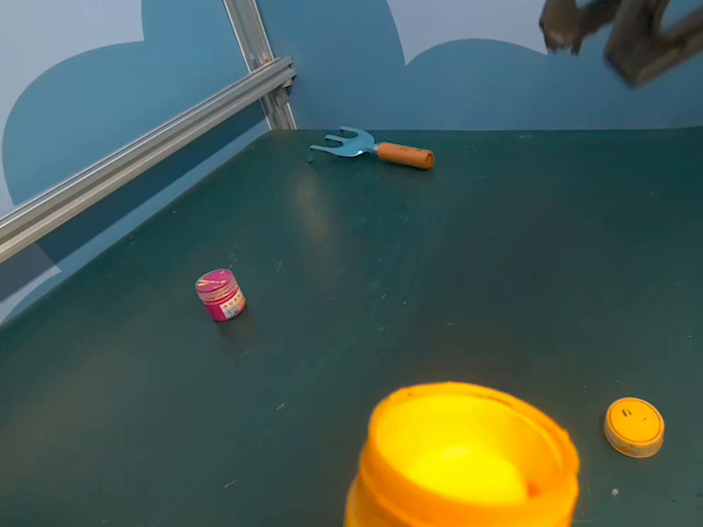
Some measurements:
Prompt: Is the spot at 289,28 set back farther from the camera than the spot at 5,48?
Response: Yes

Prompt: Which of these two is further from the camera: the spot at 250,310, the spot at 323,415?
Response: The spot at 250,310

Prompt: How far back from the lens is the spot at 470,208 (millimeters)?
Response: ~491 millimeters

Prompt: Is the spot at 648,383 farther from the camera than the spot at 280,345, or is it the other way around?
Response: The spot at 280,345

